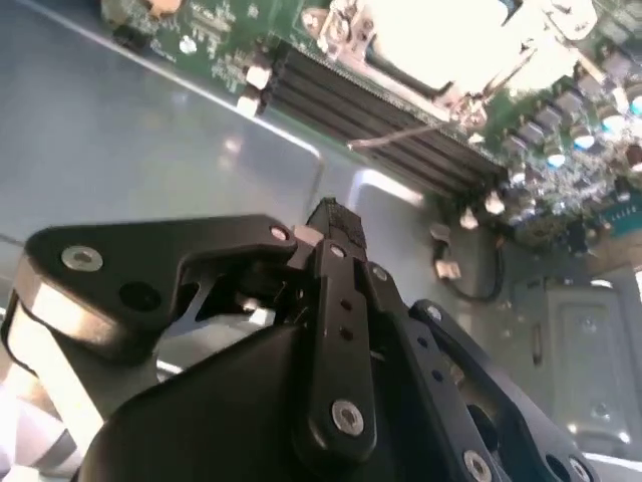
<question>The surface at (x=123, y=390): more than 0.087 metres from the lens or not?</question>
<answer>no</answer>
